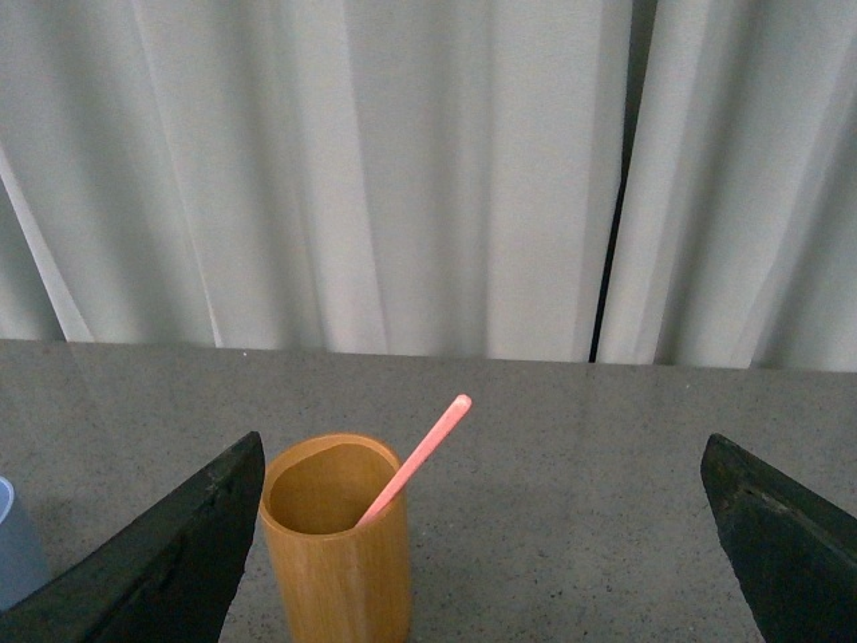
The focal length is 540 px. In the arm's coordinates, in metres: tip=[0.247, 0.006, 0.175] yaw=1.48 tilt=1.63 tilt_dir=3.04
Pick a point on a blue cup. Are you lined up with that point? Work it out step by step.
Blue cup: at (24, 572)
Where the gripper would land if it went straight down: below the picture
Offset right in the picture ≈ -0.271 m
Offset up in the picture ≈ 0.150 m
Picture right, in the arm's axes = (cos(yaw), sin(yaw)) = (cos(1.48), sin(1.48)) = (0.091, 0.996)
Picture up, in the arm's axes = (-sin(yaw), cos(yaw)) = (-0.996, 0.091)
Move = offset right × picture right + offset up × picture up = -0.271 × (0.091, 0.996) + 0.150 × (-0.996, 0.091) = (-0.174, -0.256) m
Target = tip + move = (0.247, 0.006) + (-0.174, -0.256) = (0.073, -0.250) m
Length of the move = √((-0.174)² + (-0.256)²) = 0.310 m
Lined up (within 0.02 m)? 0.310 ≥ 0.02, so no
